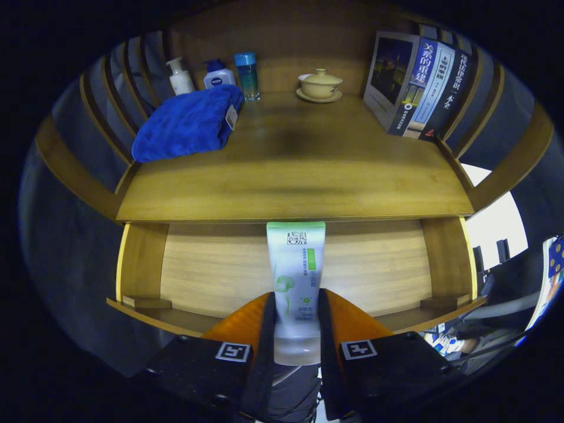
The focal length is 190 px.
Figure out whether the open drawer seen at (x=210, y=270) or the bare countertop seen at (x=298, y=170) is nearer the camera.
The bare countertop
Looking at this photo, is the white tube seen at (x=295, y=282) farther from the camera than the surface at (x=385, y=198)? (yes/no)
No
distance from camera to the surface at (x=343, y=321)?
0.086 m
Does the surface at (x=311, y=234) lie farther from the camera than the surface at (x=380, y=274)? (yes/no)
No
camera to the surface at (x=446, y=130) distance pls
0.219 m
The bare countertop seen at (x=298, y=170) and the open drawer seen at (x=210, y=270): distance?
0.247 m
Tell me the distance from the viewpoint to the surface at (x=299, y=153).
0.263 m
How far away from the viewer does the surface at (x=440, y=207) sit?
0.201 m
